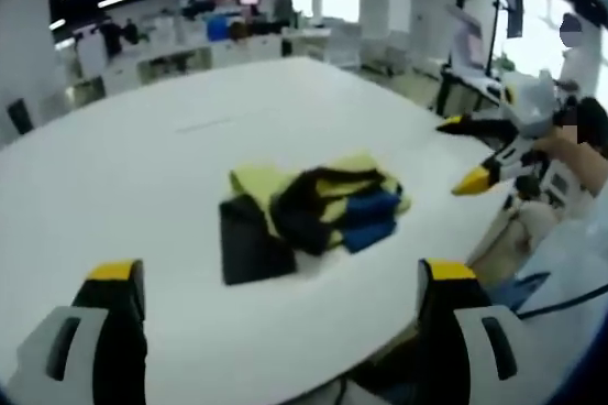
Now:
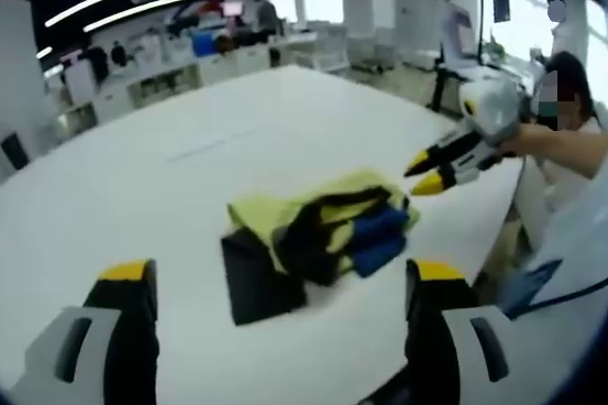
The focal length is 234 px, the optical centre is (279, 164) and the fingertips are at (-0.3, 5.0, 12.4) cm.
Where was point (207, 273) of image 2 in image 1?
[203, 237]
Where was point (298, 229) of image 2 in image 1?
[294, 196]
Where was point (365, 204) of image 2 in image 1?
[360, 184]
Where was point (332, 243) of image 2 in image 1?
[325, 215]
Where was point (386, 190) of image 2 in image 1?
[380, 175]
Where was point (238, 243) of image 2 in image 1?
[235, 207]
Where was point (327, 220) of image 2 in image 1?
[322, 193]
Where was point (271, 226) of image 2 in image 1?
[269, 191]
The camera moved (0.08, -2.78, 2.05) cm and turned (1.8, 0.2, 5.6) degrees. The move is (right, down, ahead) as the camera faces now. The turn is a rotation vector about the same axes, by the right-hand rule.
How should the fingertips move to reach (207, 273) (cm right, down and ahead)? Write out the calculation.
Match in image 1: (203, 237)
Lens distortion: too large to triangulate
Depth by eye ≈ 28.1 cm
Right of the camera ≈ -9.7 cm
Down from the camera ≈ 14.8 cm
From the fingertips = (right, down, depth) − fingertips = (-9.7, 14.8, 28.1) − (-0.3, 5.0, 12.4) = (-9.4, 9.8, 15.7) cm
Between the fingers? no
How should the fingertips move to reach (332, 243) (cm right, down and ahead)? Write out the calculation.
Match in image 1: (325, 215)
Lens distortion: too large to triangulate
Depth by eye ≈ 26.7 cm
Right of the camera ≈ 6.5 cm
Down from the camera ≈ 9.6 cm
From the fingertips = (right, down, depth) − fingertips = (6.5, 9.6, 26.7) − (-0.3, 5.0, 12.4) = (6.8, 4.6, 14.3) cm
Between the fingers? no
